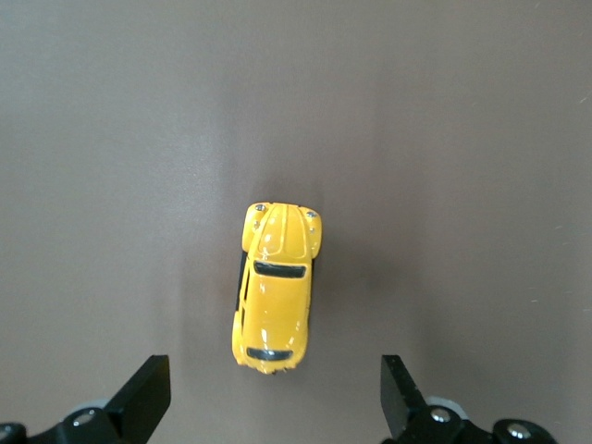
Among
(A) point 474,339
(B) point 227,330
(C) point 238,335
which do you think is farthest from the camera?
(A) point 474,339

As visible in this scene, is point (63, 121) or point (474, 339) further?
point (474, 339)

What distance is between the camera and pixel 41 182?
21.3cm

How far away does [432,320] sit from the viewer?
0.247 meters

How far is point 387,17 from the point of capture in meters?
0.232

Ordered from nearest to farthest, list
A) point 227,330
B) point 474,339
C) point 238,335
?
point 238,335, point 227,330, point 474,339

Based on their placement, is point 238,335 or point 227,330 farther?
point 227,330

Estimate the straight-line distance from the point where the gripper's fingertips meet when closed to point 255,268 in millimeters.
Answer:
52

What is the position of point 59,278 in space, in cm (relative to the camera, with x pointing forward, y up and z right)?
(21.7, -3.2, -14.6)

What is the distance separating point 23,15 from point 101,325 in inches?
7.39

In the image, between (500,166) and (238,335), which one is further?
(500,166)

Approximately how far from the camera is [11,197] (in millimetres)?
211

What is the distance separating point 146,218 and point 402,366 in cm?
16.9

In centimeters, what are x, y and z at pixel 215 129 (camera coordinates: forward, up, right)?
(22.3, 6.0, -5.2)

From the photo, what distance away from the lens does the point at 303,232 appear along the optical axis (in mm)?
207

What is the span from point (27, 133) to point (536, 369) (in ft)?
1.224

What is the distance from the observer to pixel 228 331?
23.2 cm

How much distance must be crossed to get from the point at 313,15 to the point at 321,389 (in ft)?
0.803

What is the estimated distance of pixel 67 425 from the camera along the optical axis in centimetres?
10.1

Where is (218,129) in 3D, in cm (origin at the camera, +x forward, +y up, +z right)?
(22.3, 6.0, -5.0)

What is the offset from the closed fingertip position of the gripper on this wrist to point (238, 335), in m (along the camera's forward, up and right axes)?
(0.047, -0.002, -0.025)

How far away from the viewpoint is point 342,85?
0.757 ft

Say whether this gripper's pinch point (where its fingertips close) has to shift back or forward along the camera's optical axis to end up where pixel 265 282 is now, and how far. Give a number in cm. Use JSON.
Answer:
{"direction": "forward", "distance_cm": 3.0}

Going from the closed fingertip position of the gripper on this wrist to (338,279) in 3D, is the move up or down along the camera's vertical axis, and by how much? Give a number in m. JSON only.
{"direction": "up", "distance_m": 0.027}

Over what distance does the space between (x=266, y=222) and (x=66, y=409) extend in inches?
6.82

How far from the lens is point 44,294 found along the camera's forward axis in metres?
0.217

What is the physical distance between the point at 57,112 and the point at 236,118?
105 millimetres
